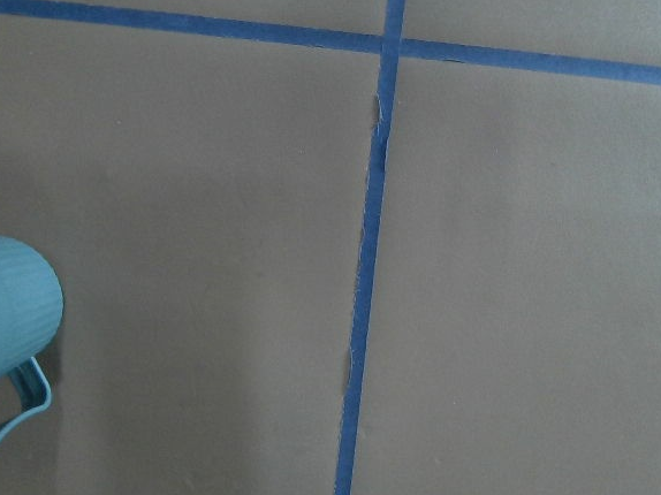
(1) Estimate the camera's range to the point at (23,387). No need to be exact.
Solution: 31 cm
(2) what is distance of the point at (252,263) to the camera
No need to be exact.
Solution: 32 cm
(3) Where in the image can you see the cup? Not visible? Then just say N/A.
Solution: (0,319)
